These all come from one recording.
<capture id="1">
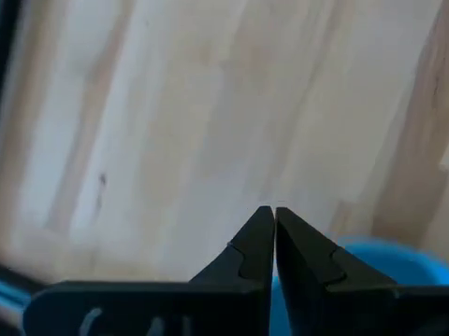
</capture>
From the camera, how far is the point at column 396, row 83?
Roughly 21.4 centimeters from the viewpoint.

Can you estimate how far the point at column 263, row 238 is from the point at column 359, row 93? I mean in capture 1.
approx 18.5 centimeters

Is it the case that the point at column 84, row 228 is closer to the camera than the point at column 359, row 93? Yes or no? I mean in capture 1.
no

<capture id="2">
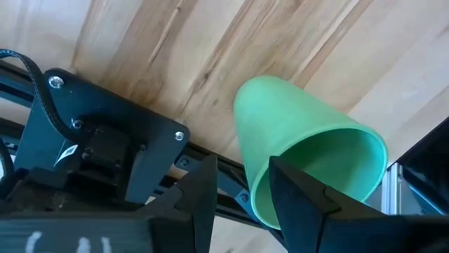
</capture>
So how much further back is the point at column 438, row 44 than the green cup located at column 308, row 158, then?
Something like 9.5 centimeters.

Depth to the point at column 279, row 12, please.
Around 20.7 centimeters.

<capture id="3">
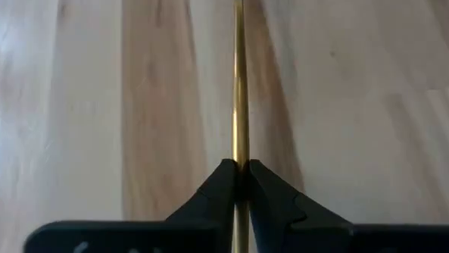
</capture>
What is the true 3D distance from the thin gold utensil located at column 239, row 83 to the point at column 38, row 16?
Approximately 14.4 centimeters.

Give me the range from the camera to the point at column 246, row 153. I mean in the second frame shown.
Around 14.6 centimeters.

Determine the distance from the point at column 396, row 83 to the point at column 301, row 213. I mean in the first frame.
Around 12.2 centimeters.

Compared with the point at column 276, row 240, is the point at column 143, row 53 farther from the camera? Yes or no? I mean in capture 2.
no

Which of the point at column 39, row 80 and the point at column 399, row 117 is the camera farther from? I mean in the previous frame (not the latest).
Probably the point at column 399, row 117.

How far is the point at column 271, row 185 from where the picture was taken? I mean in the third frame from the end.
24.1 centimeters from the camera.

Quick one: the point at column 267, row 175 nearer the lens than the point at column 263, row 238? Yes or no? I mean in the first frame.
no

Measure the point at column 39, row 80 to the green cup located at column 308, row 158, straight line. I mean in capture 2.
Just about 19.6 centimeters.

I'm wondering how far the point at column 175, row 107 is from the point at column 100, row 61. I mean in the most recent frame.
I'd say 5.7 centimeters.

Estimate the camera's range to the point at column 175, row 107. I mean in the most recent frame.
It's 13.2 centimeters away.

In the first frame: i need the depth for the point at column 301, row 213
I'd say 23.7 centimeters.

